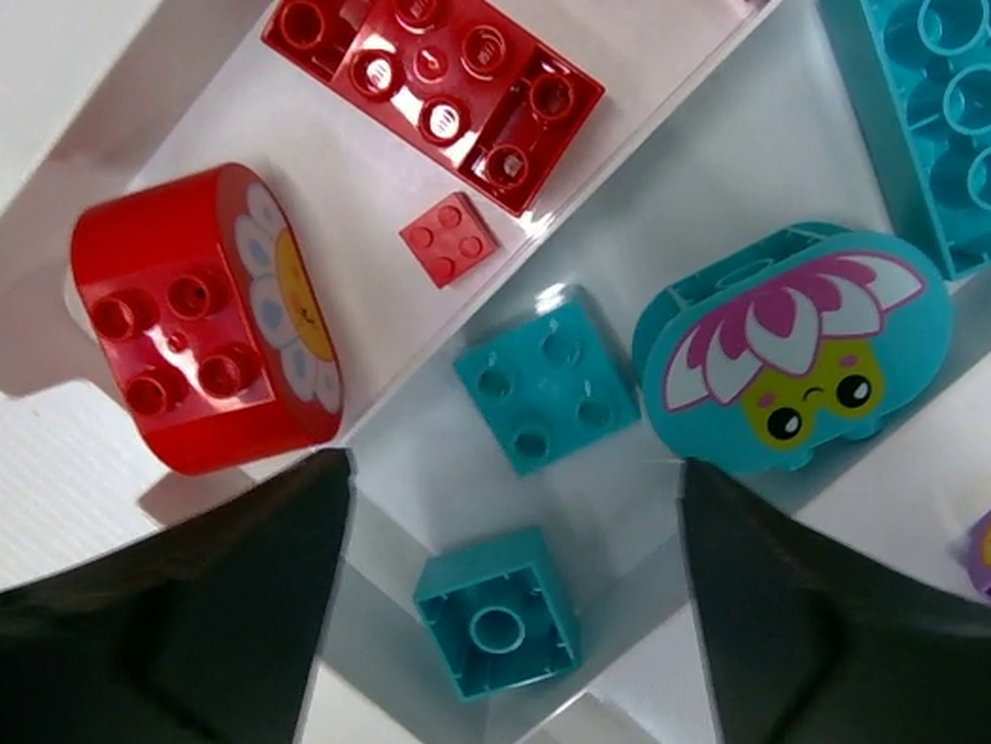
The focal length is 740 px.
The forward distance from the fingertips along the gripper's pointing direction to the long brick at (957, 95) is 5.7 cm.
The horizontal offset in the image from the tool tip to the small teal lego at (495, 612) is 0.5 cm to the left.
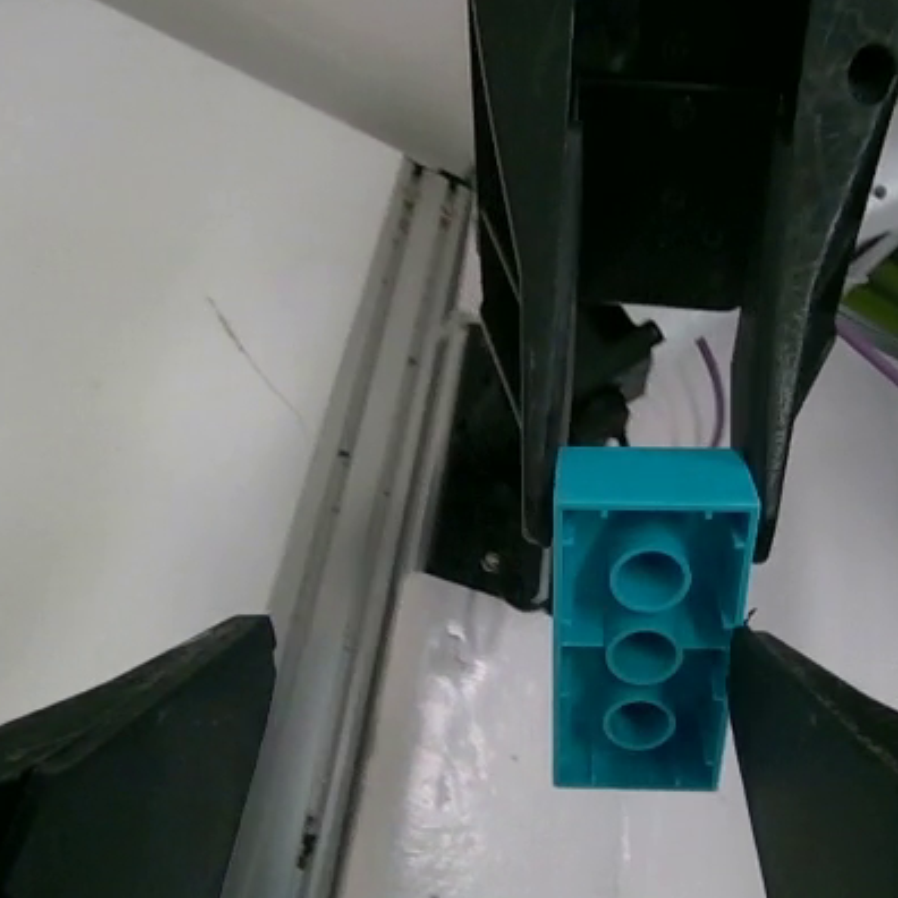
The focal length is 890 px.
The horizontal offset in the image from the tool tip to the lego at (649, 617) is 2.6 cm to the right.
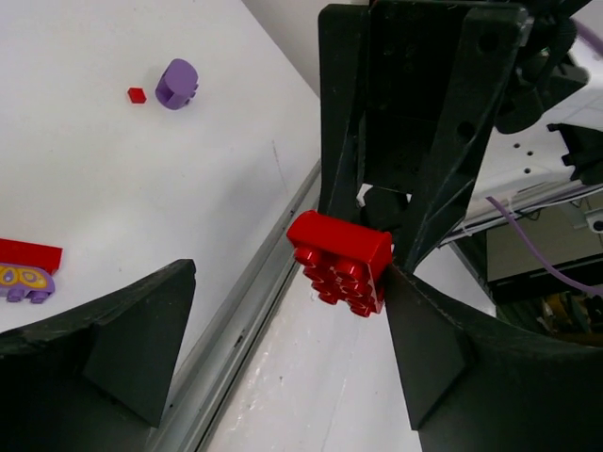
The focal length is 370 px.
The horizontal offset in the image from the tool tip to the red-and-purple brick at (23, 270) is 21.1 cm to the left.
